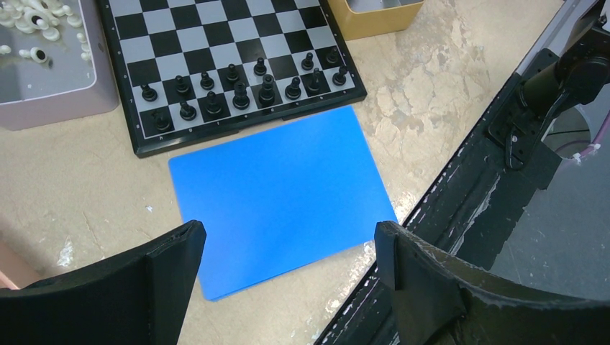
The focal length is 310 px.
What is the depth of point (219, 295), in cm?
31.4
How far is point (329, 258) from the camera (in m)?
0.347
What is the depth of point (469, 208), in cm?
38.7
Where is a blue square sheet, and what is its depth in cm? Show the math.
Pixel: (283, 190)
Edges: (262, 132), (302, 265)
Span in the image = √((302 - 262)² + (265 - 132)²) = 139 px
True span ≈ 15.8 cm
Depth = focal length × true span / span in the image = 310 × 15.8 / 139 = 35.2 cm
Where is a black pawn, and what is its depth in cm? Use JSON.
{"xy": [149, 93], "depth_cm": 33.8}
